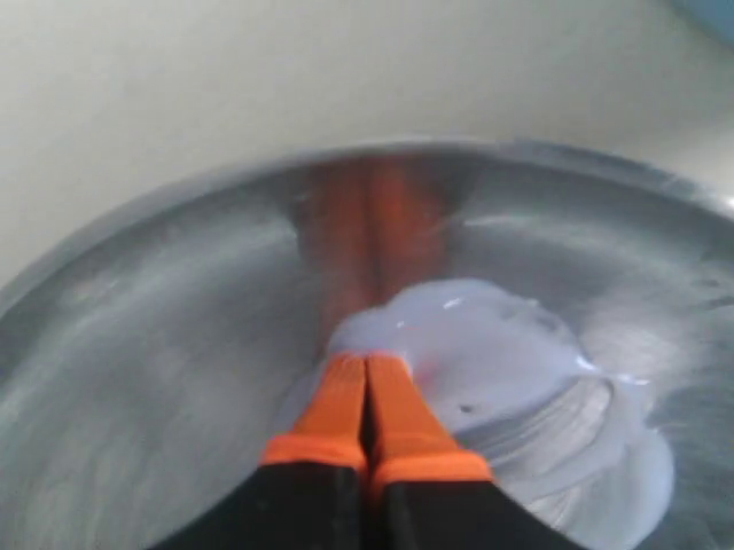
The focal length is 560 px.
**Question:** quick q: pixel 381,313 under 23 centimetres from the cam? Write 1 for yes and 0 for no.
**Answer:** 1

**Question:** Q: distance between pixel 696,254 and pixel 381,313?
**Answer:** Around 6.3 centimetres.

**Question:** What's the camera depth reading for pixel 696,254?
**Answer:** 11.2 centimetres from the camera.

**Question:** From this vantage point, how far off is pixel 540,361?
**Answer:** Pixel 540,361 sits about 12.0 centimetres away.

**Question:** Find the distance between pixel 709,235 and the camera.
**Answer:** 11.0 centimetres.

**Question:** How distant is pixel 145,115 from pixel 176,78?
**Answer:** Looks like 1.0 centimetres.

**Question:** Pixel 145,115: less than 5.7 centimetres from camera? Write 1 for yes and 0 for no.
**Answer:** 0

